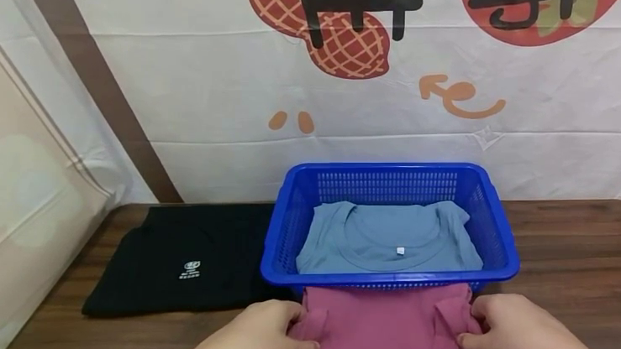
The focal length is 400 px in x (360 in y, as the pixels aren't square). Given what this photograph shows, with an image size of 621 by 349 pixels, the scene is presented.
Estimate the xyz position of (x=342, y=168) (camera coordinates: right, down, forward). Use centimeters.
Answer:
(5.8, -1.1, 74.1)

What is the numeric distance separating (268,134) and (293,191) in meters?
0.112

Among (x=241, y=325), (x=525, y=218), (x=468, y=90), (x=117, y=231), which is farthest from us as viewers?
(x=117, y=231)

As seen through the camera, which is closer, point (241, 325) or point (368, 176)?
point (241, 325)

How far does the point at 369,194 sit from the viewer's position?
0.744 meters

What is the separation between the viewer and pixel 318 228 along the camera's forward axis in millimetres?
700

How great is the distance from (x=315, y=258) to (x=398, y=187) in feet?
0.698

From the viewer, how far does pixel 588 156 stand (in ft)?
2.151

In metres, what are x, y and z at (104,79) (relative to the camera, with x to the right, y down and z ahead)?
(-0.281, -0.149, 0.644)

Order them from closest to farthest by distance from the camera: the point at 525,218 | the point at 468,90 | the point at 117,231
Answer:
the point at 468,90 → the point at 525,218 → the point at 117,231

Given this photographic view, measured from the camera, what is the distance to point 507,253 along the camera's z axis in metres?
0.520

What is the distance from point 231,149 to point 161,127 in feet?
0.350

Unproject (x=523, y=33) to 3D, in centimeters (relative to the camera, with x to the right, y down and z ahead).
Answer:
(30.4, -22.8, 52.9)

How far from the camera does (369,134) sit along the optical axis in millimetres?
680

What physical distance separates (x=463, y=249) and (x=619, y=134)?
372mm

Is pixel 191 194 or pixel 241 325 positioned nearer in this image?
pixel 241 325

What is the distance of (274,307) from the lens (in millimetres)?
444

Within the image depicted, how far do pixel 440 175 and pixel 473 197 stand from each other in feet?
0.261

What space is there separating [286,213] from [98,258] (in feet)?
1.065

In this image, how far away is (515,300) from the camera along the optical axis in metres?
0.404

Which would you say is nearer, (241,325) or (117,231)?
(241,325)

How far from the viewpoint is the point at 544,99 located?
59.8cm

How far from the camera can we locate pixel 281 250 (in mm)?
604
